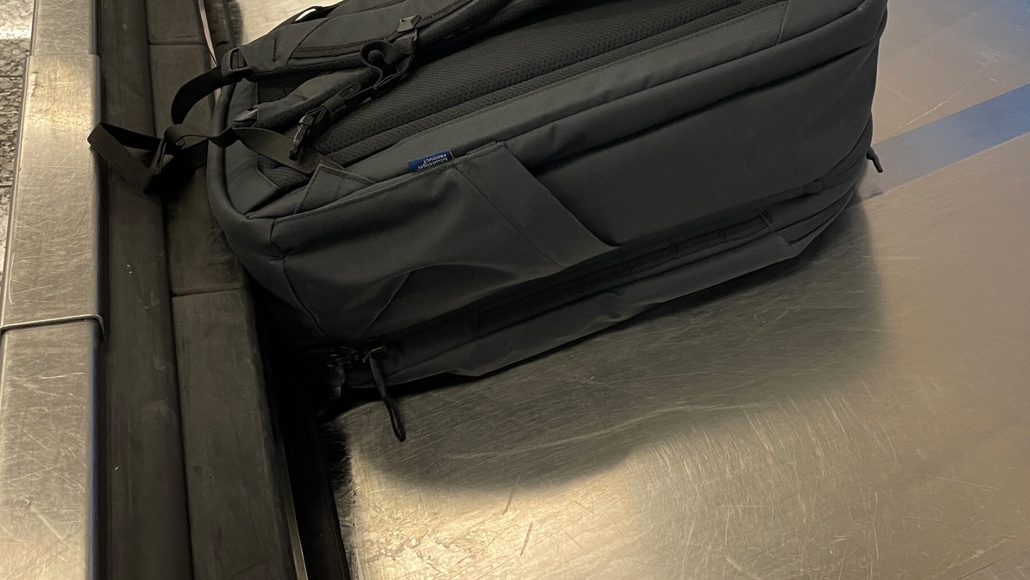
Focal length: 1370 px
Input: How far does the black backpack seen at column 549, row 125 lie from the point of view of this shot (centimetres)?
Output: Depth: 89.2 cm.
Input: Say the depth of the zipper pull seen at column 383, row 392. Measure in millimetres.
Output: I'd say 958 mm.
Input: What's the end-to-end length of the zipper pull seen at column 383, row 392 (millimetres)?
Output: That's around 69 mm.
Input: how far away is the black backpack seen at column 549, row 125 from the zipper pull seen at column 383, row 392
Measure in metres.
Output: 0.229 m
